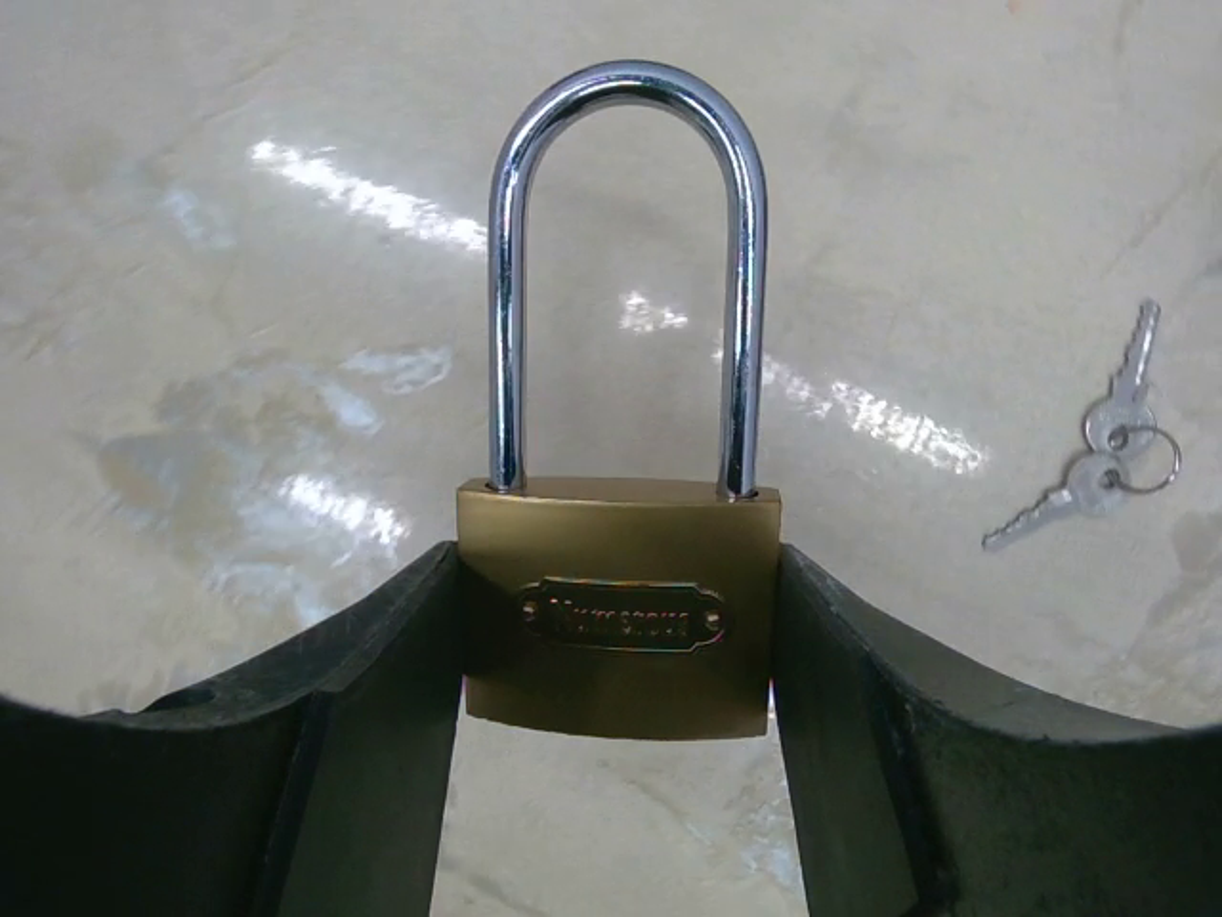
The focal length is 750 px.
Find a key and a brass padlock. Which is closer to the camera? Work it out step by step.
Key: at (1089, 491), depth ~ 21.7 cm
Brass padlock: at (621, 593), depth ~ 12.7 cm
Comparison: 12.7 < 21.7
Closer to the camera: brass padlock
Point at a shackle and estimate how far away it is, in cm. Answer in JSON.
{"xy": [596, 86], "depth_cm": 11.6}
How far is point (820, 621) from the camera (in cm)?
10.3
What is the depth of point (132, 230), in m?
0.220
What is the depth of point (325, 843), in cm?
7.2
